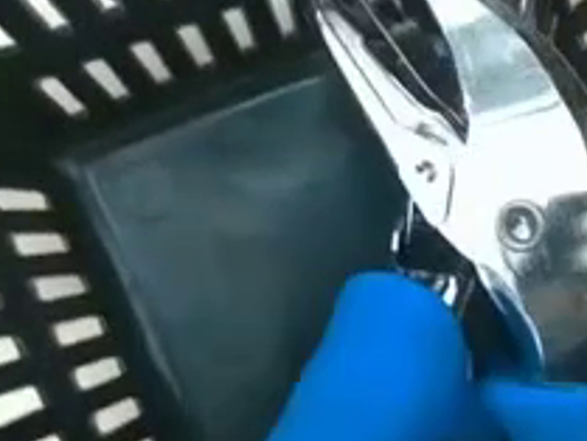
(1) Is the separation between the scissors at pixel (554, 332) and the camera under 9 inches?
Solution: yes
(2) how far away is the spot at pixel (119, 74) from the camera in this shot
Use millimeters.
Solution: It's 151 millimeters away.
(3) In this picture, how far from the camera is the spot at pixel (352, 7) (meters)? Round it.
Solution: Depth: 0.13 meters.
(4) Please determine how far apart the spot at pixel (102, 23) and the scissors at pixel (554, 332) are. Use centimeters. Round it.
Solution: Roughly 8 centimeters.
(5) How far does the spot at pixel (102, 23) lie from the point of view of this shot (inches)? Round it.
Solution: 5 inches, roughly.
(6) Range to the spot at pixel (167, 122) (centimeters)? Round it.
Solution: 17 centimeters or so.
